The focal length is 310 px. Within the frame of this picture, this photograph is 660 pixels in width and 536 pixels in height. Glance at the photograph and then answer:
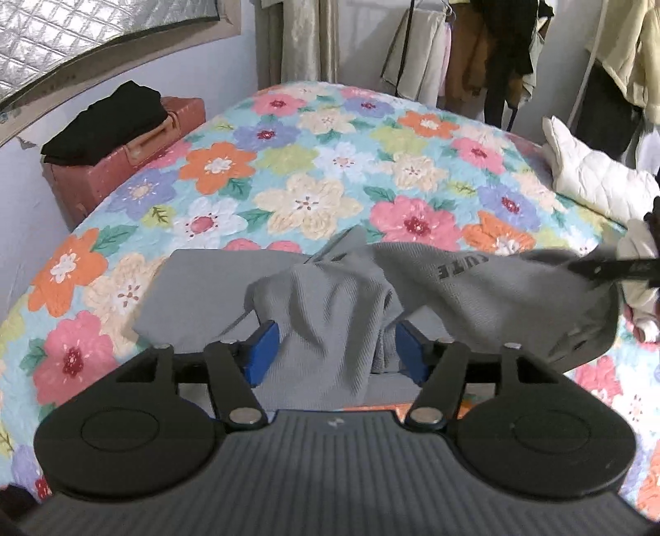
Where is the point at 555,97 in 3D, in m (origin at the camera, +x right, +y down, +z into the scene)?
(1.128, -0.838, 1.100)

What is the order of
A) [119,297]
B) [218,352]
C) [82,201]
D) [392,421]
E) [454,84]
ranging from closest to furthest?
[392,421], [218,352], [119,297], [82,201], [454,84]

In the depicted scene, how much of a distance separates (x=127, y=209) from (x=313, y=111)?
557 mm

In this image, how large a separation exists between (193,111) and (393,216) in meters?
0.624

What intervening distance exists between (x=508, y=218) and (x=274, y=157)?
50.6 cm

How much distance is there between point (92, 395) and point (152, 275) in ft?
1.353

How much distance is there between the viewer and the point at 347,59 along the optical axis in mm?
1403

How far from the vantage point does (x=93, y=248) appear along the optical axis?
427mm

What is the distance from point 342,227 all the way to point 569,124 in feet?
4.580

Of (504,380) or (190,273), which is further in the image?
(190,273)

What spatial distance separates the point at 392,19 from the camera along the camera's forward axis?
1.176 m

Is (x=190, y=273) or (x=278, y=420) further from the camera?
(x=190, y=273)

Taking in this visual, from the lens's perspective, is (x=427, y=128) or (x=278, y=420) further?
(x=427, y=128)

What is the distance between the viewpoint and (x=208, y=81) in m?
1.060

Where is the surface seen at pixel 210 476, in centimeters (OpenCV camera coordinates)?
(-2.2, 3.9, 4.3)

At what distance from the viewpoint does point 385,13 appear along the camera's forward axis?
115.9 cm

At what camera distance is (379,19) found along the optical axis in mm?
1198

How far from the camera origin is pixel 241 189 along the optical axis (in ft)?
1.787

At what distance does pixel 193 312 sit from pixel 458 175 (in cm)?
60.0

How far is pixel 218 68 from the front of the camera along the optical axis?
1076 mm

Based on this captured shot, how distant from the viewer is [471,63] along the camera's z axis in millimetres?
970

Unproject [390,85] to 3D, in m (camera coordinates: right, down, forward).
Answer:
(0.280, -0.860, 1.317)

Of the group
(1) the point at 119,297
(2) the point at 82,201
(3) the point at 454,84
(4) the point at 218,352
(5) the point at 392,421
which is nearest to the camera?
(5) the point at 392,421
